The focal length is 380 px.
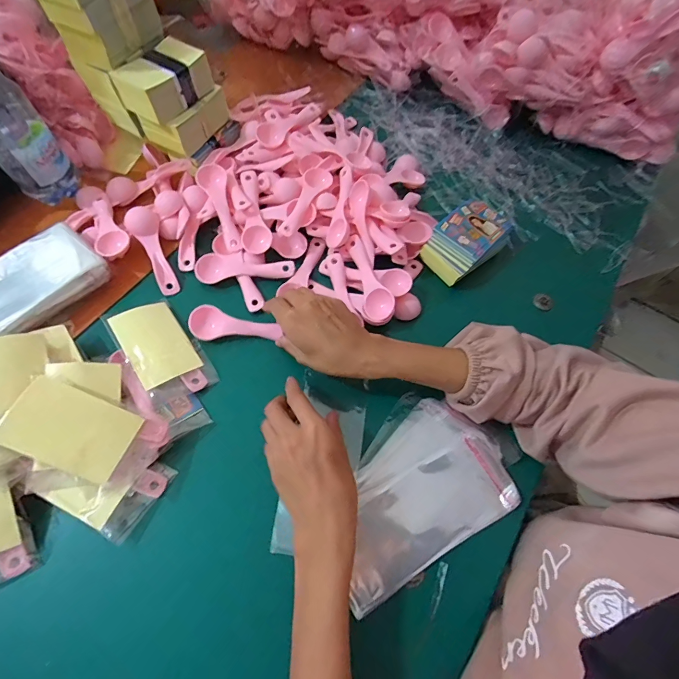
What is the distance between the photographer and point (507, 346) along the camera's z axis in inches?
13.52

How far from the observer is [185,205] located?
1.505ft

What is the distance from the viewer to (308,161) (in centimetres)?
50.0

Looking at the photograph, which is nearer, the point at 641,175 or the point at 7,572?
the point at 7,572

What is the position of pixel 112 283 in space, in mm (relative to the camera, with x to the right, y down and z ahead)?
(-265, -66, 440)

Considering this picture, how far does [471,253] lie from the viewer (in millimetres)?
441

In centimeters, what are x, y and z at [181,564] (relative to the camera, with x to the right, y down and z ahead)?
(-13.9, 19.9, 33.2)

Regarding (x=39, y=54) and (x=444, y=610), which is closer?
(x=444, y=610)

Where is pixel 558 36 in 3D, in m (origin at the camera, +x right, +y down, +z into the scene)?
(0.287, -0.397, 0.494)

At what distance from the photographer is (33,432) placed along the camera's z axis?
0.992 ft

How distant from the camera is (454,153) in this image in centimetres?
56.5

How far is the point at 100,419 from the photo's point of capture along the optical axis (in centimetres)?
32.7

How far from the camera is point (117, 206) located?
0.472m

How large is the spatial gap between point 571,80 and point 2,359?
2.352 ft

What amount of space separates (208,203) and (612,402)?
1.489 feet

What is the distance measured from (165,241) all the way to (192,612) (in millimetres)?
385

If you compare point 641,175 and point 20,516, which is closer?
point 20,516

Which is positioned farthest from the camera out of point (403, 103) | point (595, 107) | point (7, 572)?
point (403, 103)

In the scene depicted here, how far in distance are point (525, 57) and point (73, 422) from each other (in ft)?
2.306

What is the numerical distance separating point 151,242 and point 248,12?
1.518ft

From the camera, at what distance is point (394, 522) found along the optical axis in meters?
0.349

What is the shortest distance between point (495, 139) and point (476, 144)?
0.138 ft

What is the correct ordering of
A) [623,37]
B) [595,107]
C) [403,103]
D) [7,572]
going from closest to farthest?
[7,572]
[623,37]
[595,107]
[403,103]
